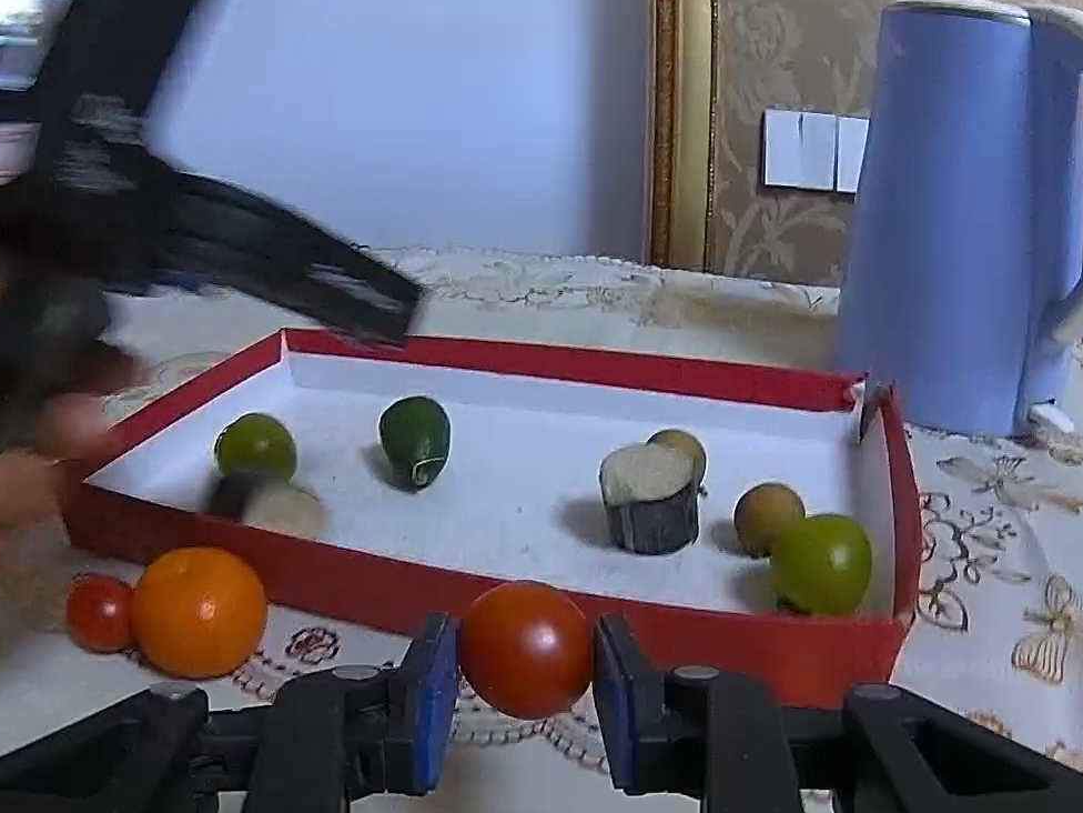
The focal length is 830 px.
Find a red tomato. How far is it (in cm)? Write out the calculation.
Position in the image: (528, 648)
Edge pixels: (525, 582), (525, 720)
Size in the image = 720 - 582 = 138 px
Actual size: about 2.3 cm
Depth = focal length * actual size / size in the image = 830 * 2.3 / 138 = 13.8 cm
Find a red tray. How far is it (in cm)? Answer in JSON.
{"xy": [756, 623], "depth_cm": 21.5}
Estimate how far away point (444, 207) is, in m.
1.054
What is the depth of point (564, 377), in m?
0.411
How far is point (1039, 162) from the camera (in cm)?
34.6
